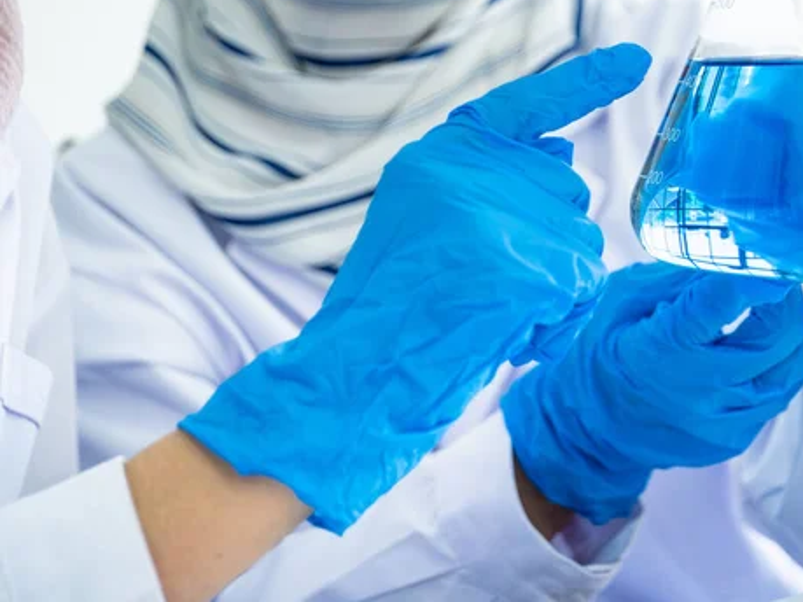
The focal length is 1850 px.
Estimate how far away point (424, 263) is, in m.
0.711
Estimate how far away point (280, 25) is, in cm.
94.6
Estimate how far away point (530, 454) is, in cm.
83.9
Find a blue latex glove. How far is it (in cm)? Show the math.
Pixel: (429, 298)
Edge pixels: (279, 480), (639, 49)
Size in pixels = √((639 − 279)² + (480 − 49)²) = 562 px
Physical size ≈ 21.5 cm
Depth = focal length × physical size / size in pixels = 1850 × 21.5 / 562 = 70.8 cm
